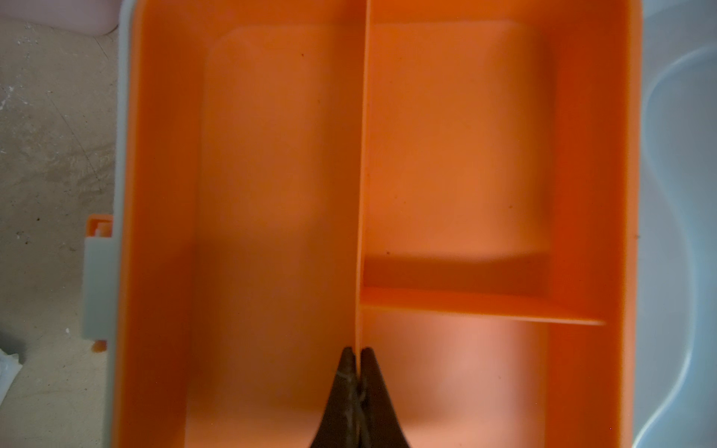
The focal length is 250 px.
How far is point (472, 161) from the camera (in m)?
0.104
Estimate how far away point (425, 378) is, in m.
0.111
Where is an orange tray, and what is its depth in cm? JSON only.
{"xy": [382, 178], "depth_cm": 10.6}
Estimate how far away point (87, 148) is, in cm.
19.8
